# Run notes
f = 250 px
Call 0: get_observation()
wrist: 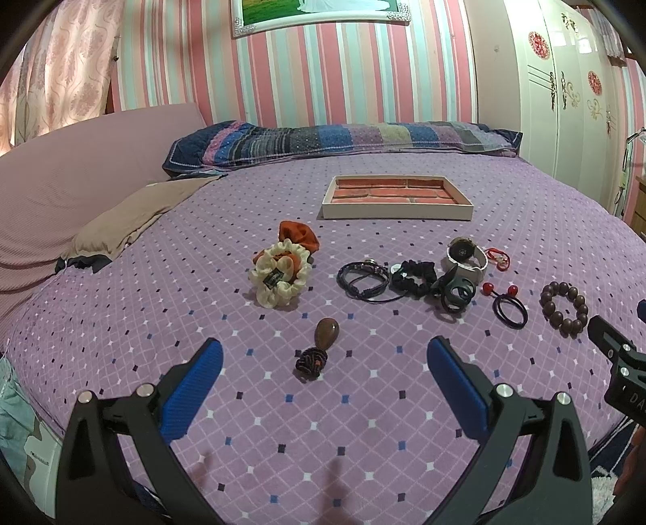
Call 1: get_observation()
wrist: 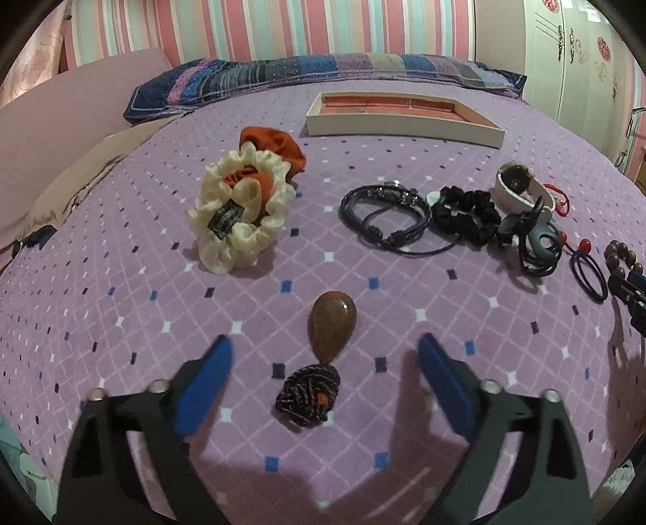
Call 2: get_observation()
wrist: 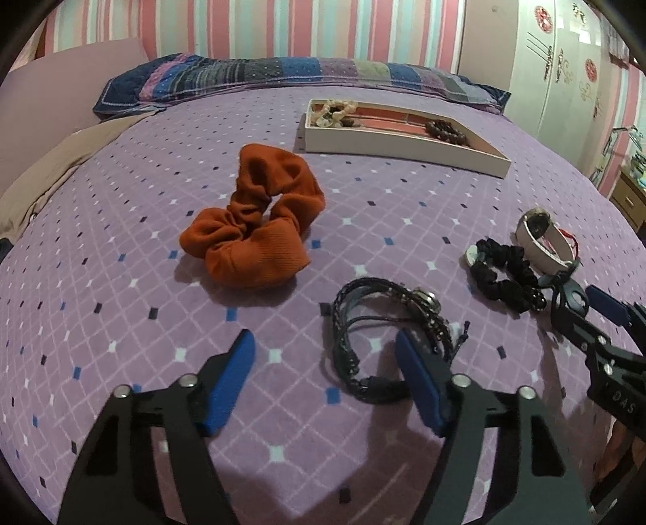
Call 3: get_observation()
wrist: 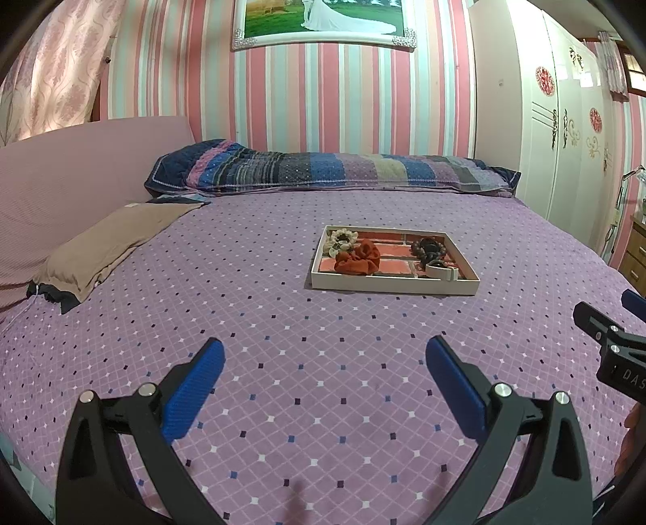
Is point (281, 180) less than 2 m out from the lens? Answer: Yes
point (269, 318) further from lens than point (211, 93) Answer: No
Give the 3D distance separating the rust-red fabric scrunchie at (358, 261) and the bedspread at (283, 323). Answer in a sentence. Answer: My estimate is 0.174 m.
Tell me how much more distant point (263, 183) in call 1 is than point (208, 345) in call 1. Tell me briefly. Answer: 0.034 m.
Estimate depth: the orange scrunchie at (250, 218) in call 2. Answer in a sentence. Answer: The depth is 0.154 m.
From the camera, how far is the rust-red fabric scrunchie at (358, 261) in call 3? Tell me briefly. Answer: Estimated at 0.447 m.
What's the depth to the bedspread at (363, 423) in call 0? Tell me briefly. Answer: Close to 0.186 m.
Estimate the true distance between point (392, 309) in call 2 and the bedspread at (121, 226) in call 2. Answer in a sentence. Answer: They're about 0.254 m apart.
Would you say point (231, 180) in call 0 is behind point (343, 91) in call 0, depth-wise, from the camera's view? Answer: No
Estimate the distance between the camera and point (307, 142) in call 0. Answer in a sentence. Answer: Its depth is about 1.208 m.
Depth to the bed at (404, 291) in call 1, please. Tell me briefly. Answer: 0.146 m, roughly.
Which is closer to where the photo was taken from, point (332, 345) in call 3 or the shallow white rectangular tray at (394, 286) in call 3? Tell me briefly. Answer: Closer: point (332, 345) in call 3
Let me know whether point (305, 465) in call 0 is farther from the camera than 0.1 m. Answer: Yes
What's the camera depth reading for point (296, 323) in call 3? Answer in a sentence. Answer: It's roughly 0.381 m from the lens.
